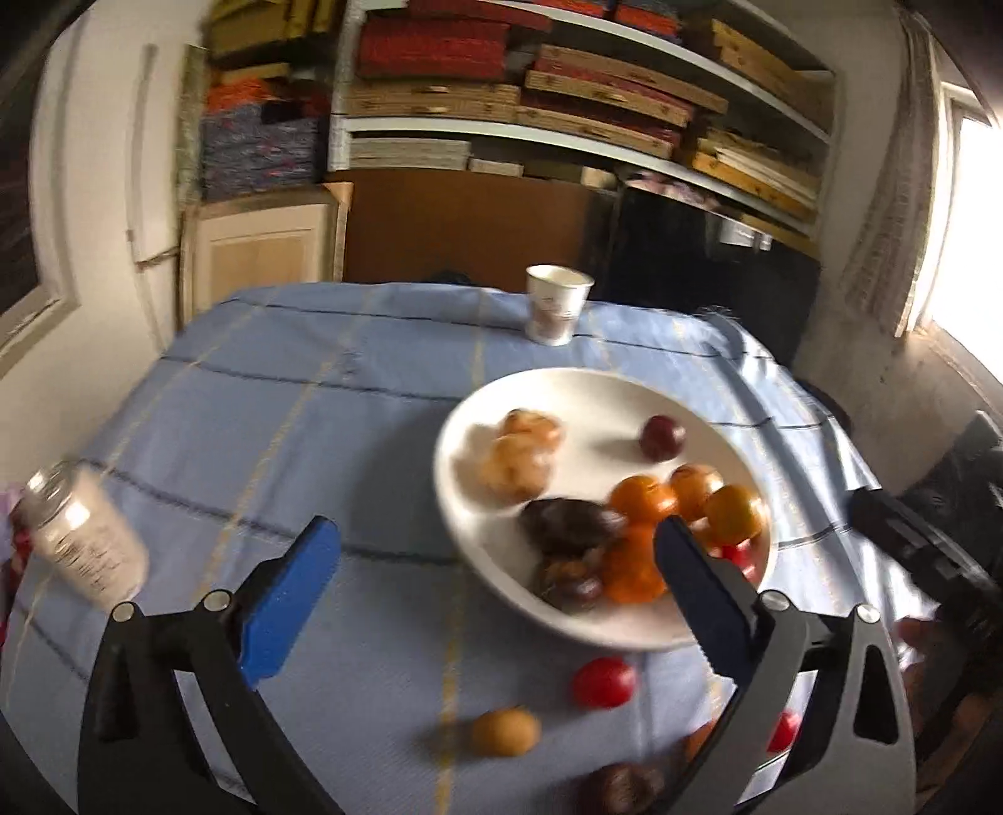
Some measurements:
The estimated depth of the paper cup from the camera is 430 mm.
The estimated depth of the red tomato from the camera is 148 mm.
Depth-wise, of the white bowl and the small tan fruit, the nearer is the small tan fruit.
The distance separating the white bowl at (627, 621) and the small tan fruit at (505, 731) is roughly 95 mm.
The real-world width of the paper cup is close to 66 mm.
